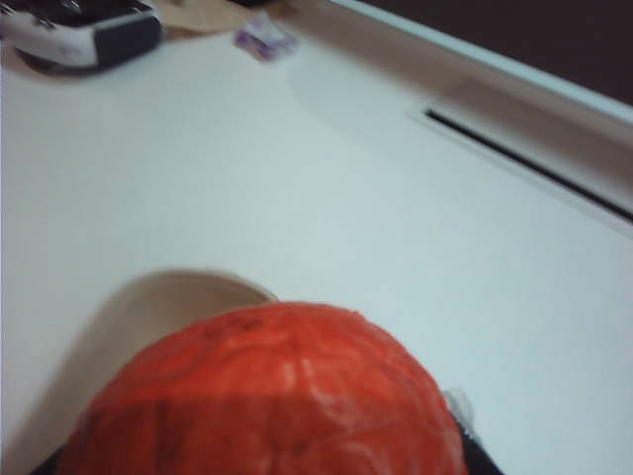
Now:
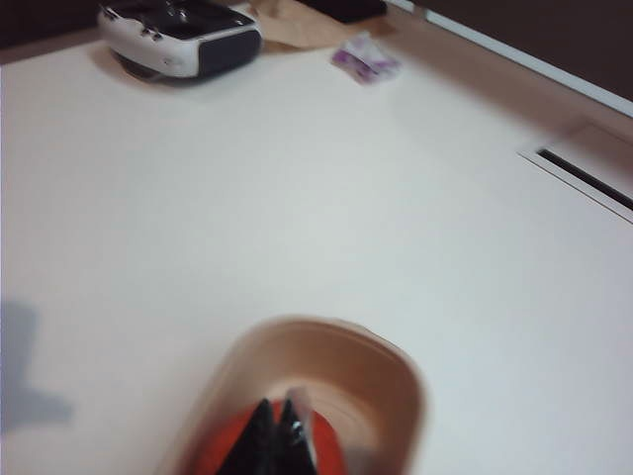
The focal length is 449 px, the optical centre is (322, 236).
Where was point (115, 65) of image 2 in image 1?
[20, 63]
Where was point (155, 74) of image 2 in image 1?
[54, 65]
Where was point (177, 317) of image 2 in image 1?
[69, 289]
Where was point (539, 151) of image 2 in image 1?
[426, 112]
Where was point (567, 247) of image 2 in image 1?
[441, 194]
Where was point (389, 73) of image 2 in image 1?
[287, 51]
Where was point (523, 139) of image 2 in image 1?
[411, 102]
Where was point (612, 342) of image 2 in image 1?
[475, 271]
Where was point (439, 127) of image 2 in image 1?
[334, 97]
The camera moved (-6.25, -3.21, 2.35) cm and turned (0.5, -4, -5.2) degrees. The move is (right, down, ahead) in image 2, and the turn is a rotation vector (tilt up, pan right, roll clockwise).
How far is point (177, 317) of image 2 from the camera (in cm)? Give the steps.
Same point in image 1: (69, 289)
Lens distortion: small
Without the rotation = (69, 289) rotated by (-0.5, 4, 5.2) degrees = (105, 270)
Parallax in x = 105 - 177 = -72 px
Pixels from centre = 105 - 322 = -217 px
Depth = (focal length · move right - pixels from centre · move ahead) / parallax = (449 · (-6.25) - (-217) · 2.35) / (-72) = (-2806.25 - (-509.95)) / (-72) = -2296.3 / (-72) = 31.9 cm
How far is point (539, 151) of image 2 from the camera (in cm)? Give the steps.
Same point in image 1: (426, 112)
Lens distortion: small
Without the rotation = (426, 112) rotated by (-0.5, 4, 5.2) degrees = (470, 125)
Parallax in x = 470 - 539 = -69 px
Pixels from centre = 470 - 322 = 148 px
Depth = (focal length · move right - pixels from centre · move ahead) / parallax = (449 · (-6.25) - 148 · 2.35) / (-69) = (-2806.25 - 347.8) / (-69) = -3154.05 / (-69) = 45.7 cm
